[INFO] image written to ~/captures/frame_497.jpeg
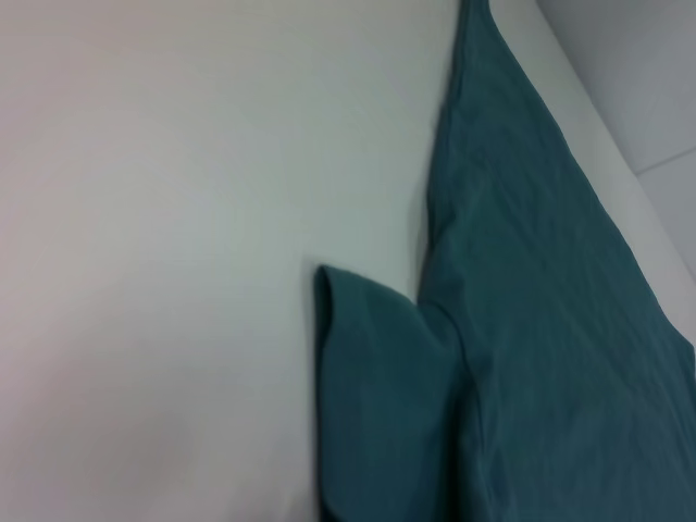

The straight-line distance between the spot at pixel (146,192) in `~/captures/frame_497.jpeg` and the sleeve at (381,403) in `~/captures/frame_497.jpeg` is 0.12m.
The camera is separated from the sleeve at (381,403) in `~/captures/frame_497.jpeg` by 0.25m.
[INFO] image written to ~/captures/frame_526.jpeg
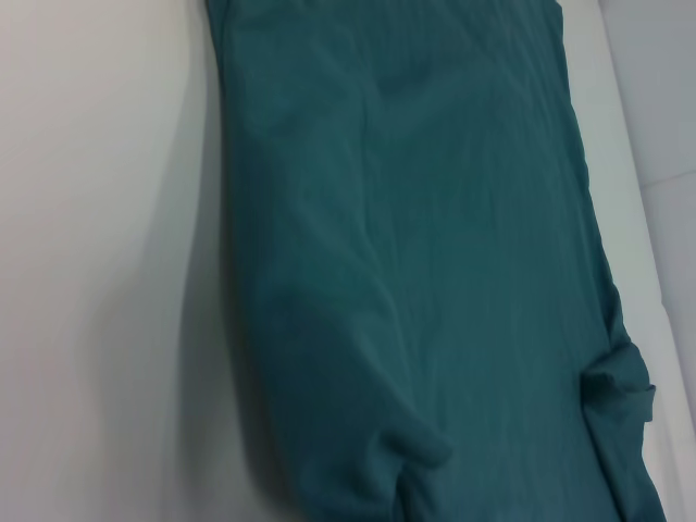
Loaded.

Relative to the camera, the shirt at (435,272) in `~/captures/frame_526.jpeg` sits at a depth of 0.34m.
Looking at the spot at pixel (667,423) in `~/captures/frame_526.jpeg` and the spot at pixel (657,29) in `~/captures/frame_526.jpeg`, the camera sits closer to the spot at pixel (667,423) in `~/captures/frame_526.jpeg`.
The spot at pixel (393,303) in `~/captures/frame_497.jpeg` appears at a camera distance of 0.28m.
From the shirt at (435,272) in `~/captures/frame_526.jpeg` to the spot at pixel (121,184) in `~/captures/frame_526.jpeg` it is 0.19m.
